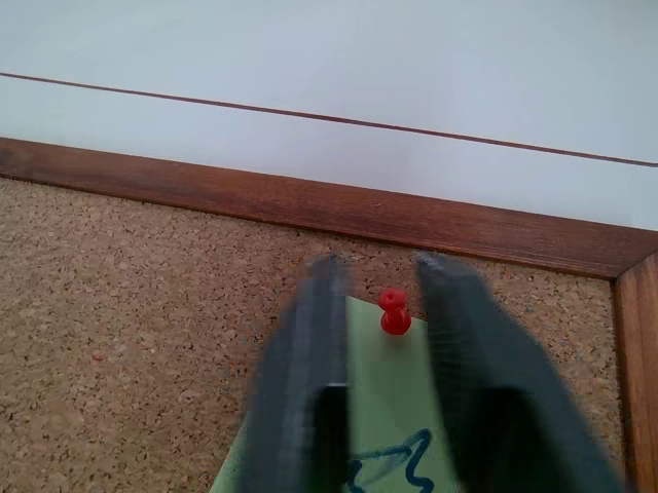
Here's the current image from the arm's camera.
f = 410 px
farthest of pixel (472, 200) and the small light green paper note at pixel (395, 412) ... pixel (472, 200)
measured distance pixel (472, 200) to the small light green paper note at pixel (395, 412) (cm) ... 8.4
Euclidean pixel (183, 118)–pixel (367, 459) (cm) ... 16.3
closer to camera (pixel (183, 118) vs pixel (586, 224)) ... pixel (586, 224)
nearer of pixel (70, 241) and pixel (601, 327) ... pixel (601, 327)
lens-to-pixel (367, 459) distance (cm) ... 9.5
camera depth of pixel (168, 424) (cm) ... 10.2
